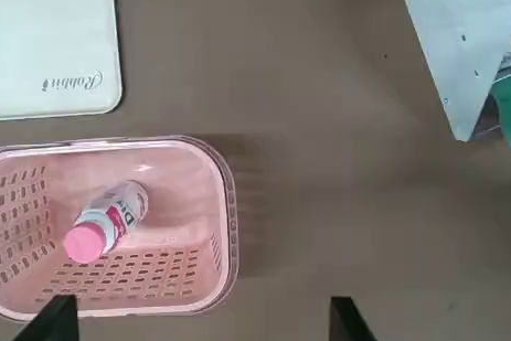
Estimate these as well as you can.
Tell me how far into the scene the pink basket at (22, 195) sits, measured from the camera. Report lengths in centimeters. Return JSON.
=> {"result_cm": 55.5}
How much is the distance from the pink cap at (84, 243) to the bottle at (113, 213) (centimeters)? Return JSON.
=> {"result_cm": 5.8}
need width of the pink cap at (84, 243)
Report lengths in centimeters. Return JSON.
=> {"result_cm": 4.1}
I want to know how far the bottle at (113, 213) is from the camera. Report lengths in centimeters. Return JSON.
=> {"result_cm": 48.3}
